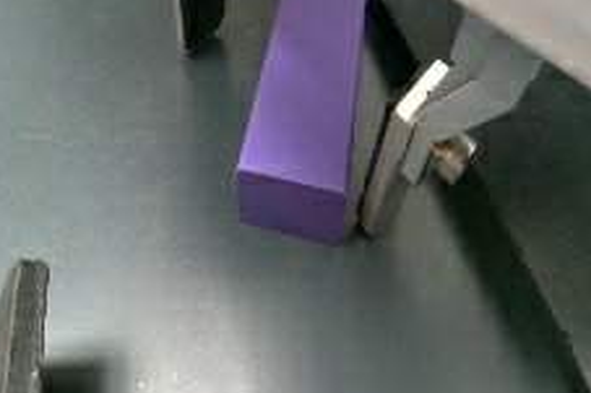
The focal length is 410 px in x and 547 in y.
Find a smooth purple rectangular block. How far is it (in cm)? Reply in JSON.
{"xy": [292, 167], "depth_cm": 11.6}
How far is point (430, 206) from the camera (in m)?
0.134
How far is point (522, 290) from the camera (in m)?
0.120
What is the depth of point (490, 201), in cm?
12.1
